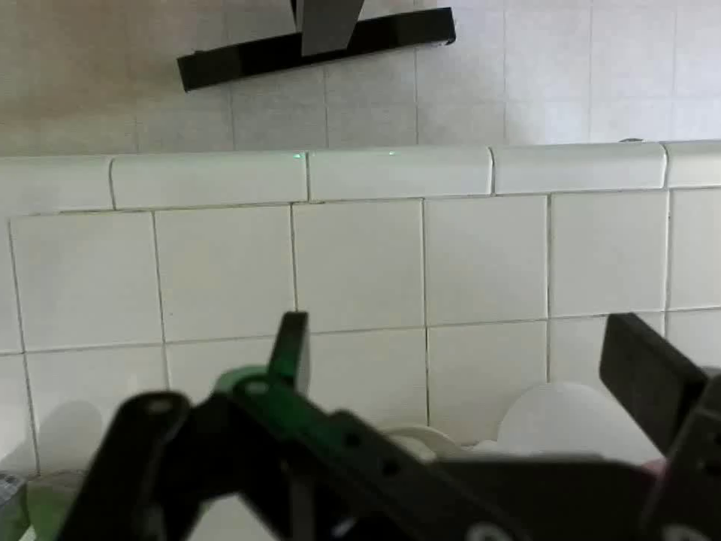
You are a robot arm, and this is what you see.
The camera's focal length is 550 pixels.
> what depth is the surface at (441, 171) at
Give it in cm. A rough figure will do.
47 cm
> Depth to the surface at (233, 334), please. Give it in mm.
464 mm
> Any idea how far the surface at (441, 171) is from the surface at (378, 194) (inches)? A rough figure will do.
2 in
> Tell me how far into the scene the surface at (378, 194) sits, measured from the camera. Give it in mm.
463 mm
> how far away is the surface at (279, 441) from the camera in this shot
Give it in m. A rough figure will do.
0.10 m
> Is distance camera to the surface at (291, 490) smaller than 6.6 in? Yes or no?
Yes
